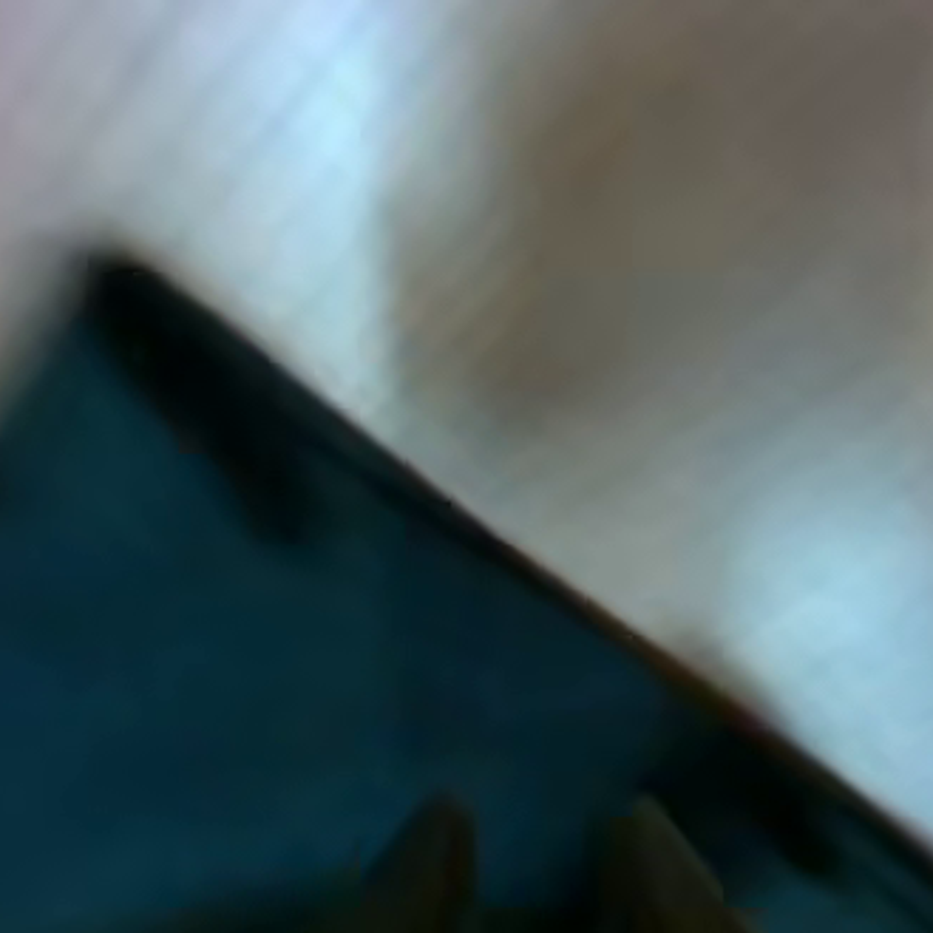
- range to the dark fabric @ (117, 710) from gripper tips: 124 mm
